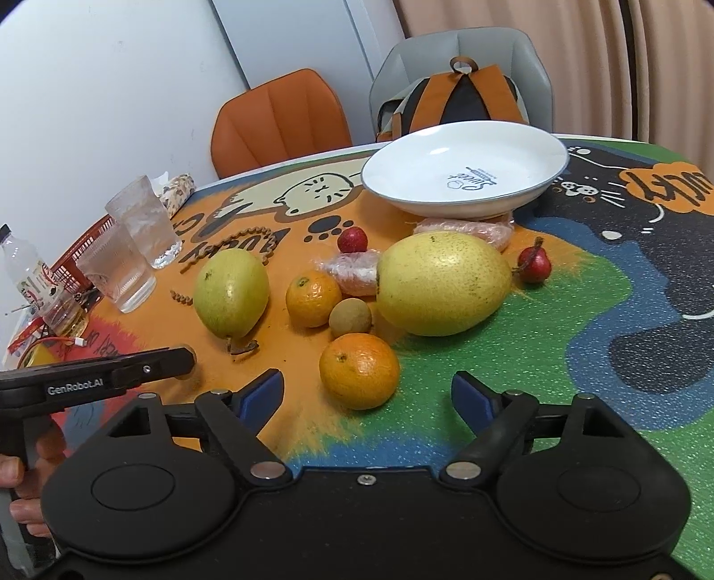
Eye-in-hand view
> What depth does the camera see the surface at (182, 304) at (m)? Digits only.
0.328
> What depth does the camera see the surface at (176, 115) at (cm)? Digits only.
83.5
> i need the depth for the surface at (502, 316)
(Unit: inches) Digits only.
7.8
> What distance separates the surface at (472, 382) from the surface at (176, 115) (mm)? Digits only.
1150
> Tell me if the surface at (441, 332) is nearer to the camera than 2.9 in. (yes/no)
No
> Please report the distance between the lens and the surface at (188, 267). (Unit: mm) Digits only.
386
